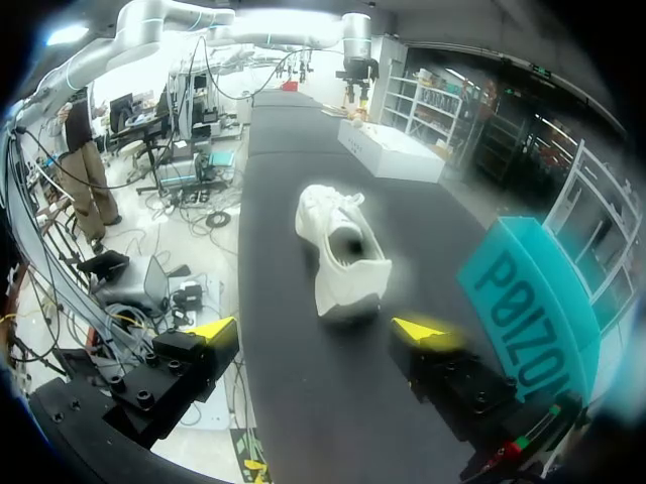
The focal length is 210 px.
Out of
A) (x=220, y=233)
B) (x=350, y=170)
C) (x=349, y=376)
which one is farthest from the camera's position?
(x=220, y=233)

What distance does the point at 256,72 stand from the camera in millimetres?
3003

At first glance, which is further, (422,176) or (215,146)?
(215,146)

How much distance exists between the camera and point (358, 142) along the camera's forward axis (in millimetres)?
701

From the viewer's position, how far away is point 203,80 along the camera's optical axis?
8.227ft

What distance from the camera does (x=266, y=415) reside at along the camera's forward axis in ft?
0.60

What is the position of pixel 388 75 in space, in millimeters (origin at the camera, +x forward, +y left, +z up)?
(3698, -1717, 4067)

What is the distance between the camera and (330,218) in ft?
0.97

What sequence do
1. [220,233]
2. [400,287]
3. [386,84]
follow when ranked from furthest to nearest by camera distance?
[386,84] → [220,233] → [400,287]

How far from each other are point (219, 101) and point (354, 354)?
467.1cm

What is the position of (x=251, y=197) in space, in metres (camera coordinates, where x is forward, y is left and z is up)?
(0.476, 0.152, 0.111)

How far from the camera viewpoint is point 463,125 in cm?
246.7

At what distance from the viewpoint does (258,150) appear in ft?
2.26

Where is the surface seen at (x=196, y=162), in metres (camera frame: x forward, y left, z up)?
(1.659, 1.120, 0.762)

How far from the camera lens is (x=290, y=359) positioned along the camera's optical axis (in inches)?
9.47

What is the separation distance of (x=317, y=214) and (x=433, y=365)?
28.1 centimetres

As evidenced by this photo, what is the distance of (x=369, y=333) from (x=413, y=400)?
122 mm

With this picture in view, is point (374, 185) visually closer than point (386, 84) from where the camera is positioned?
Yes

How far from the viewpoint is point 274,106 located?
1494mm

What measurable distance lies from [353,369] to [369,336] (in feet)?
0.18

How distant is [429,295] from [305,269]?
0.22 meters

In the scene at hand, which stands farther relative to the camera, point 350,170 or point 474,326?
point 350,170

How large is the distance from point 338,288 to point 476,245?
46.6 cm
